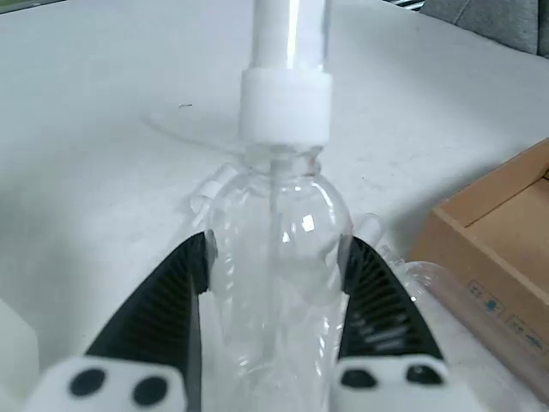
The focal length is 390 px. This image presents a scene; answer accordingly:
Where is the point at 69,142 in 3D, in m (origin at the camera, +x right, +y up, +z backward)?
(-0.170, 0.050, -0.334)

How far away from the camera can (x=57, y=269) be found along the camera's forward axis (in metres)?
0.24

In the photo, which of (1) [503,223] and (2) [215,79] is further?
(2) [215,79]

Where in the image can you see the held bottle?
[275,192]

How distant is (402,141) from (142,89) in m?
0.26

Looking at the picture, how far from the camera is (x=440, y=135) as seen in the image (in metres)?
0.36

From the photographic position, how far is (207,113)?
0.38 metres

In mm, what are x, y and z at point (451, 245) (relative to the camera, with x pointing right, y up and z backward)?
(92, -23, -198)

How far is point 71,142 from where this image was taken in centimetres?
33.4

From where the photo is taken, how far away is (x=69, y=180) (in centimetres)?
29.8

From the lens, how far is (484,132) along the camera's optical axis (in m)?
0.37

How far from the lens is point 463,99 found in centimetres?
41.6

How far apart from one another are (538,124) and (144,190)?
1.217 ft

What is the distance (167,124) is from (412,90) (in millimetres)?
265

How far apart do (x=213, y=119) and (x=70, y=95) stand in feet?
0.49

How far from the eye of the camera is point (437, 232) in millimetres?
204

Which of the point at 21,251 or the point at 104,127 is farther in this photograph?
the point at 104,127

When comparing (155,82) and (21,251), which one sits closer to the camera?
(21,251)
